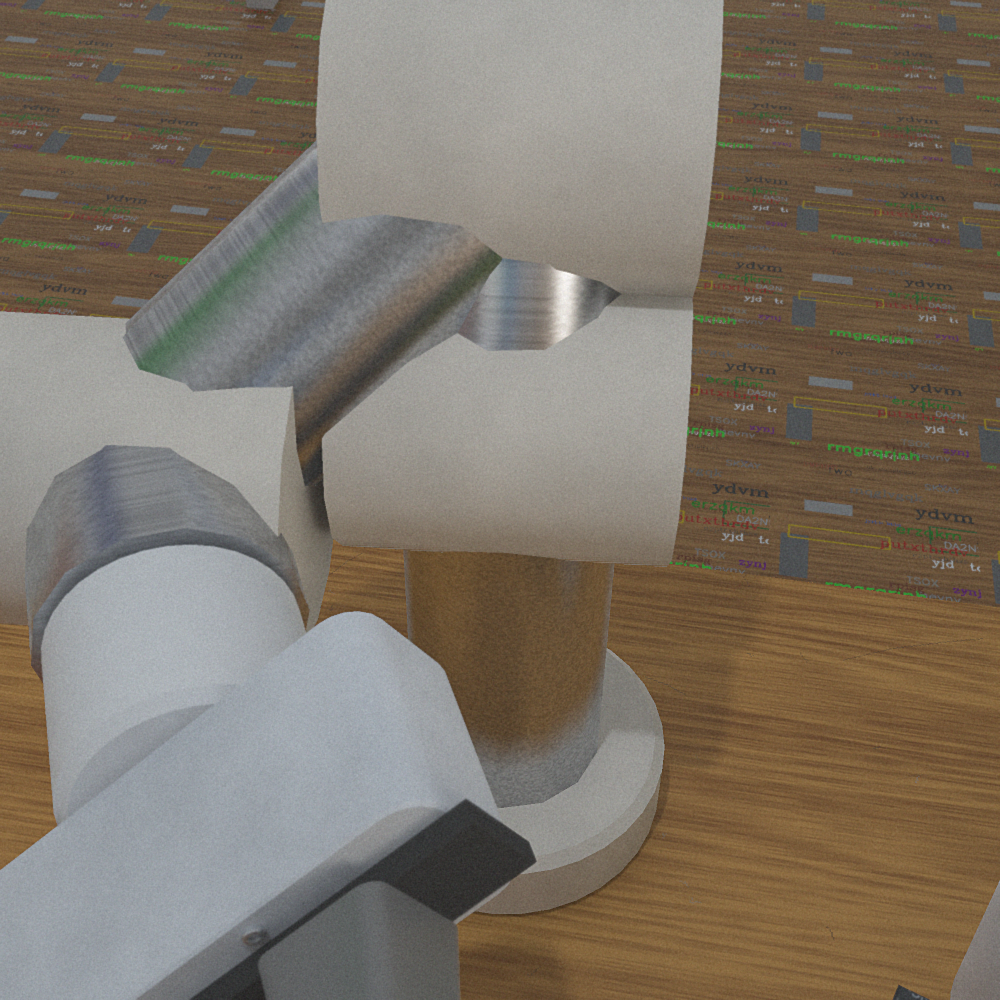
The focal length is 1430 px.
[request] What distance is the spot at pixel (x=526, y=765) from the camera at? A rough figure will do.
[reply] 51cm
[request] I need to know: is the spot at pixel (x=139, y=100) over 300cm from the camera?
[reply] no
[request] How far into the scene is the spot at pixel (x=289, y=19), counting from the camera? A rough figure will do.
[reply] 247cm
